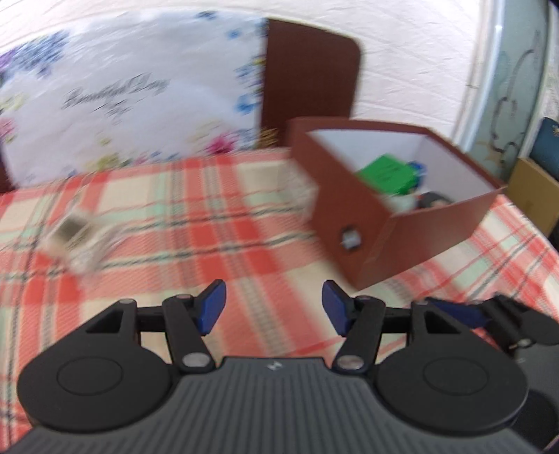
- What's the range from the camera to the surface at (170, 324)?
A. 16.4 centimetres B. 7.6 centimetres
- B
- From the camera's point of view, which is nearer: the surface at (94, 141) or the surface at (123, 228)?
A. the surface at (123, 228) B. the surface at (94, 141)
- A
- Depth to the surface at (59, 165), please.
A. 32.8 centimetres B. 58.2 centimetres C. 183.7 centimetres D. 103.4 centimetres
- A
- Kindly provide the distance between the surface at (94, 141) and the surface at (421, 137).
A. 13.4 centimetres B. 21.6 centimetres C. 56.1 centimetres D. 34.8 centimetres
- C
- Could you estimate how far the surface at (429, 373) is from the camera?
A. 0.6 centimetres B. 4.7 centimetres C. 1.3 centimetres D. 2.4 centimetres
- B
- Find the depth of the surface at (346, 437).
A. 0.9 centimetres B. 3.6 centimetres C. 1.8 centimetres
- B
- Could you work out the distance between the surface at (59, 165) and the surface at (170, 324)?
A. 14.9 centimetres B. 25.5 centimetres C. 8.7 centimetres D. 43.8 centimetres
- D
